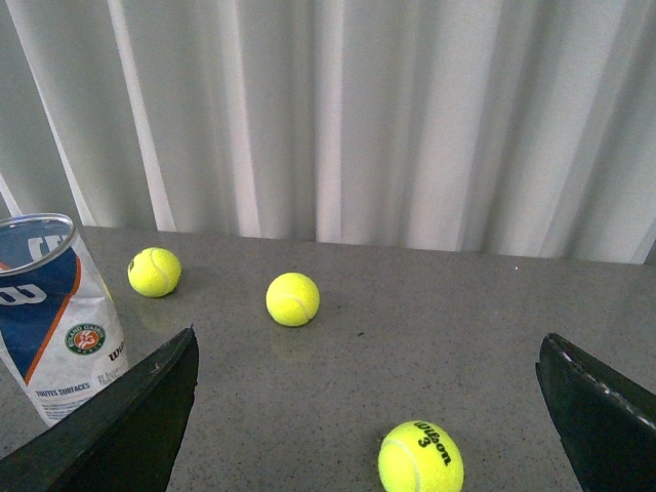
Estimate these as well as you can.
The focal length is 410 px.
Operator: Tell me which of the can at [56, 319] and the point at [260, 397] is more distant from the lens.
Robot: the point at [260, 397]
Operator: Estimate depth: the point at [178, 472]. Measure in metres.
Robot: 0.358 meters
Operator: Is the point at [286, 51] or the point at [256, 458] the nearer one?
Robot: the point at [256, 458]
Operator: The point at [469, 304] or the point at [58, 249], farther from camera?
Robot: the point at [469, 304]
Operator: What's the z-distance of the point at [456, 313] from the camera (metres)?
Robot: 0.555 meters
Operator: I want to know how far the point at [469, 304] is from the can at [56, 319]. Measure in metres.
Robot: 0.484 meters
